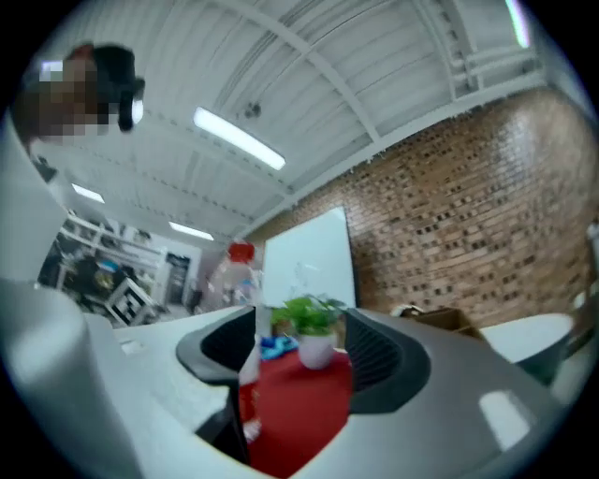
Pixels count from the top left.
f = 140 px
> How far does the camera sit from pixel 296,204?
90.5 inches
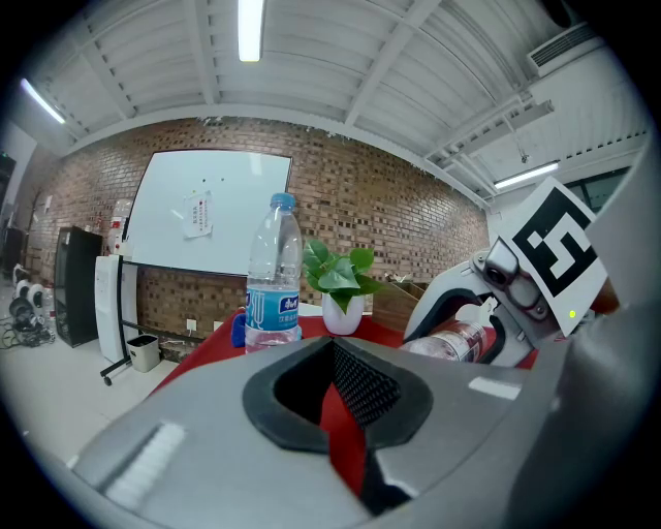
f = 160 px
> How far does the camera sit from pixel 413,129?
61.8 inches
